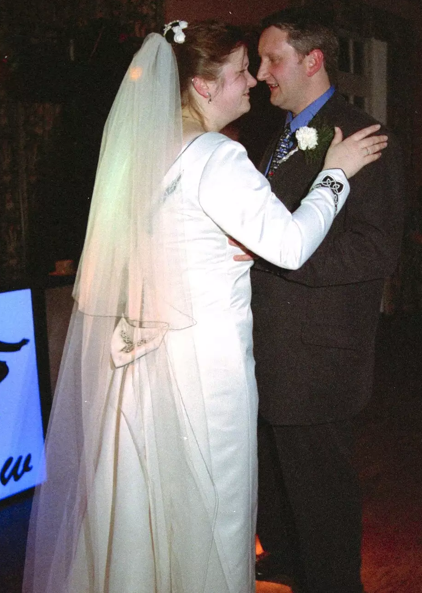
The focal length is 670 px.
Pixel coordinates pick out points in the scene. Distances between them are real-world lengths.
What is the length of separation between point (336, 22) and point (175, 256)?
5.66 m

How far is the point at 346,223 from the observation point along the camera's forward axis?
184cm

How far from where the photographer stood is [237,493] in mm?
1713

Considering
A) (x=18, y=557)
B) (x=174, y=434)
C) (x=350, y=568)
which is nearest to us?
(x=174, y=434)

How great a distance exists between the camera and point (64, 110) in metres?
5.72

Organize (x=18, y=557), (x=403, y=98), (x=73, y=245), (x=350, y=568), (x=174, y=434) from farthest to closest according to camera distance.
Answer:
1. (x=403, y=98)
2. (x=73, y=245)
3. (x=18, y=557)
4. (x=350, y=568)
5. (x=174, y=434)

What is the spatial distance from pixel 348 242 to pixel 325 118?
0.39m

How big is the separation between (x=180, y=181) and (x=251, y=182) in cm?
17

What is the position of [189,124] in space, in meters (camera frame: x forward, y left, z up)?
(1.68, 0.05, 0.43)

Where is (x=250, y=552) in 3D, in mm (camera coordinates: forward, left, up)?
(1770, -104, -681)

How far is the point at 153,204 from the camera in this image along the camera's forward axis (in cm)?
159

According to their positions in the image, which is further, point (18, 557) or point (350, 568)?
point (18, 557)

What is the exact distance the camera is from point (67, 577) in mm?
1734

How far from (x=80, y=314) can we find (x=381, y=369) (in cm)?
381

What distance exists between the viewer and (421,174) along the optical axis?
8.25m

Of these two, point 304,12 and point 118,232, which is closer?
point 118,232

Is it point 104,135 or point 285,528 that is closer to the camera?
point 104,135

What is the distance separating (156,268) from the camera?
159cm

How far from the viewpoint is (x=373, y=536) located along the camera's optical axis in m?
2.57

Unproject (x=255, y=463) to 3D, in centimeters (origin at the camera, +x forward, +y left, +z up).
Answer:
(179, -12, -45)

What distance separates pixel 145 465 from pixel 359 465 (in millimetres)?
1920

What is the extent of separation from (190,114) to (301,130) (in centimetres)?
32

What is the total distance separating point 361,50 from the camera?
7261 millimetres
